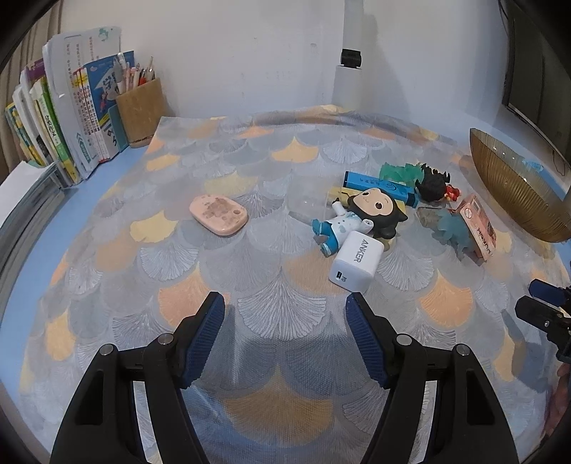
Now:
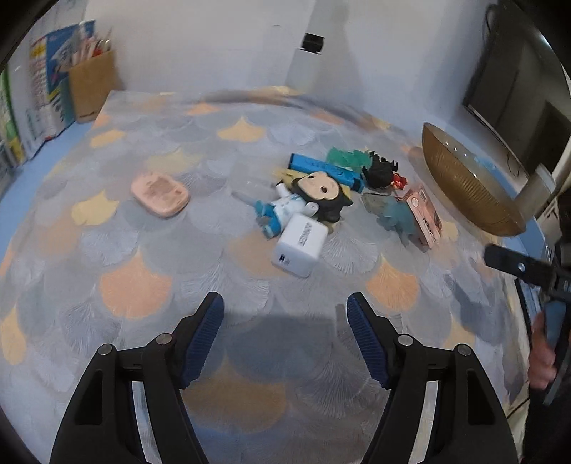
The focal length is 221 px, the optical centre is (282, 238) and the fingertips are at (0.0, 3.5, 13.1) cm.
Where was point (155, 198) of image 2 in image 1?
[214, 218]
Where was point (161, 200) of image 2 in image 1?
[219, 220]
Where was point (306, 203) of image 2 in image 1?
[361, 221]
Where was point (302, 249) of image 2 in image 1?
[358, 265]
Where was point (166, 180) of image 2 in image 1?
[224, 201]
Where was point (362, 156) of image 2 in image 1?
[414, 169]
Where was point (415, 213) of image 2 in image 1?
[469, 225]
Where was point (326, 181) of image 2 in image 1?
[380, 197]
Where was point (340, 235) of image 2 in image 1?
[396, 251]
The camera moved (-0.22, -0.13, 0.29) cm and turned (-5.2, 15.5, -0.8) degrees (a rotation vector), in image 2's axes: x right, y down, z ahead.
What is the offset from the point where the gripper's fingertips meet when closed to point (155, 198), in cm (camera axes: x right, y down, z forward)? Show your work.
Match in image 1: (214, 218)
Lens distortion: too large to triangulate
Depth: about 14.6 cm
Right of the camera: about -9.7 cm
Down from the camera: about -3.1 cm
Offset = (right, down, depth) - fingertips = (-9.7, -3.1, 14.6) - (0.0, 3.5, 13.1) = (-9.7, -6.6, 1.5) cm
Between the fingers? no
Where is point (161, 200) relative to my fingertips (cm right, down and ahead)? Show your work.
Match in image 1: (219, 220)
Lens distortion: too large to triangulate
Depth: about 14.7 cm
Right of the camera: about -9.2 cm
Down from the camera: about -2.9 cm
Offset = (right, down, depth) - fingertips = (-9.2, -2.9, 14.7) - (0.0, 3.5, 13.1) = (-9.2, -6.4, 1.6) cm
Between the fingers? no
